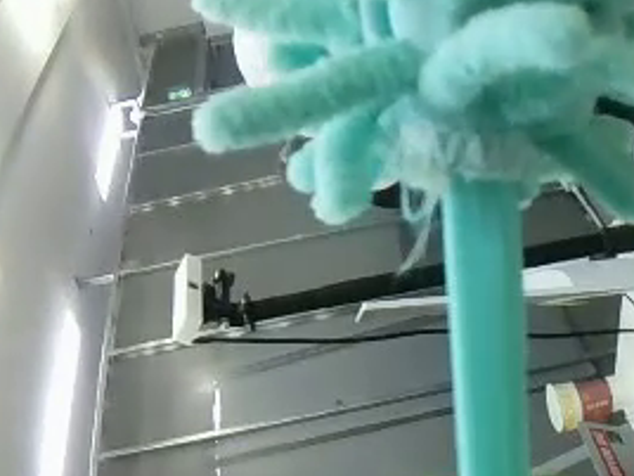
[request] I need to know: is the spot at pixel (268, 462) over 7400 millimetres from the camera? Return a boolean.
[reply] False
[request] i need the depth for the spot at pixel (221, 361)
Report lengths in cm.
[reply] Approximately 378.3 centimetres.
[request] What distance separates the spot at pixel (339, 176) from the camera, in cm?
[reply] The camera is 10.5 centimetres from the spot at pixel (339, 176).
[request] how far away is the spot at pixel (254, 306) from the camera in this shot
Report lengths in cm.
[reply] 64.7 centimetres.
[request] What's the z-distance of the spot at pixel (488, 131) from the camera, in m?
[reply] 0.098 metres.
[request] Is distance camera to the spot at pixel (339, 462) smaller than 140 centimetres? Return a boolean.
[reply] False
